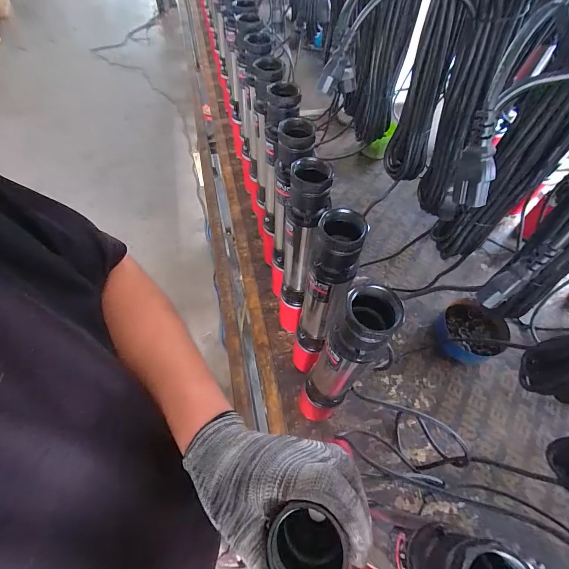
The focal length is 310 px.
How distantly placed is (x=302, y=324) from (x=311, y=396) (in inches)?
4.92

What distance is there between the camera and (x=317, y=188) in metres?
0.400

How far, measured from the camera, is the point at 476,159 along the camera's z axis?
22.3 cm

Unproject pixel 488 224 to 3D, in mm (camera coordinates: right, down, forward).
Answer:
(251, -74, 386)

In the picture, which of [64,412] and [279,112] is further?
[279,112]

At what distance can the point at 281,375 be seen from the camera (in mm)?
702

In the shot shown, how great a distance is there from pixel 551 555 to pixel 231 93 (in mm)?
1354

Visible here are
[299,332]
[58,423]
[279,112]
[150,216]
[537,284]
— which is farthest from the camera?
[150,216]

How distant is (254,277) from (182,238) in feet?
3.920

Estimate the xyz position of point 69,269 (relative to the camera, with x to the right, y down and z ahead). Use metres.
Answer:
(-0.173, -0.012, 0.253)

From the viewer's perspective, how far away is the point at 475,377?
0.711 meters

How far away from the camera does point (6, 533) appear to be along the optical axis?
0.167 metres

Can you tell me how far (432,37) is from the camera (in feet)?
1.286

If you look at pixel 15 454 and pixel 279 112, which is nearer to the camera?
pixel 15 454

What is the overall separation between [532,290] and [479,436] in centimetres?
43.9

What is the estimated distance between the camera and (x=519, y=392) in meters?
0.705

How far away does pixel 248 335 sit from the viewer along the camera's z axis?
140.9cm

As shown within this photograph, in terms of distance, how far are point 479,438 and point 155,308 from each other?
0.677m

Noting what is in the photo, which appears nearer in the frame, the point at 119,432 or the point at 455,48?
the point at 119,432

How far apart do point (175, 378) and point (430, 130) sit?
1.631 feet

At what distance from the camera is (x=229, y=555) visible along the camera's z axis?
3.691ft

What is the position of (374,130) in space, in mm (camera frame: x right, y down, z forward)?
(172, -295, 601)

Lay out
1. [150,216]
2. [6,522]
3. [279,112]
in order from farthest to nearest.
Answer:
[150,216] > [279,112] > [6,522]
